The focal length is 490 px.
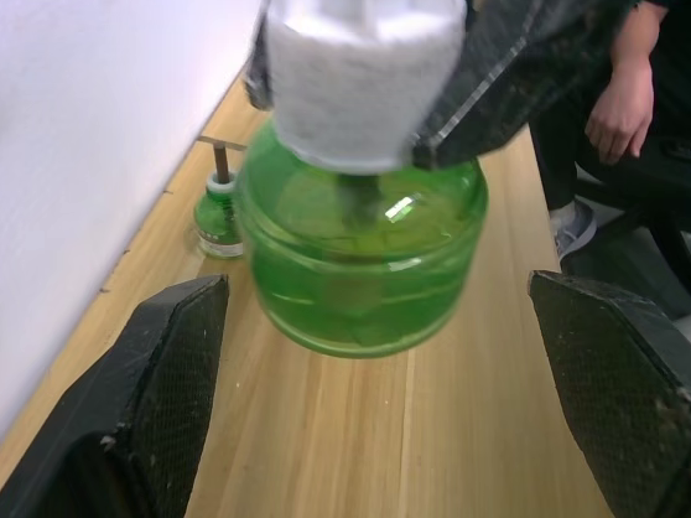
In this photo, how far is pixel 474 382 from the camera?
0.906 feet

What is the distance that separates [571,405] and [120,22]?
30.4 cm

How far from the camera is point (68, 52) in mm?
241

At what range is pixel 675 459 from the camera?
2.45 inches

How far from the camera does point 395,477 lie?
241 mm

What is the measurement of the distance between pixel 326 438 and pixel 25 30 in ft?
0.785

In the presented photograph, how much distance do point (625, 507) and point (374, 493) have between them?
0.607 feet

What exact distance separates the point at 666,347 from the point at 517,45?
0.046 metres

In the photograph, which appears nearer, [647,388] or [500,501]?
[647,388]

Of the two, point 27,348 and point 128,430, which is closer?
point 128,430

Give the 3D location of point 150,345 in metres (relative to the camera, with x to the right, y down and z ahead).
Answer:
(-0.027, 0.012, 0.067)

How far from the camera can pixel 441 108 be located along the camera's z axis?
69 millimetres

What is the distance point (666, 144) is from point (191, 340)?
1.035 m

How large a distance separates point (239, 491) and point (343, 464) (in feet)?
0.170

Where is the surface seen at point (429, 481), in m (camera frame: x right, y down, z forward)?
(0.041, 0.109, 0.240)

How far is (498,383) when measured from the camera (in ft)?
0.905

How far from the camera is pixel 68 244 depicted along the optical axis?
10.54 inches

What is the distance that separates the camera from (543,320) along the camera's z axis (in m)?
0.100

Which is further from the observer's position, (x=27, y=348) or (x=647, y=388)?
(x=27, y=348)

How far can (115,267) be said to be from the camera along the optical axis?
309mm

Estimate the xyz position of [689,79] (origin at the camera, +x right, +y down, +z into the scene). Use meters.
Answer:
(0.607, -0.316, 0.848)
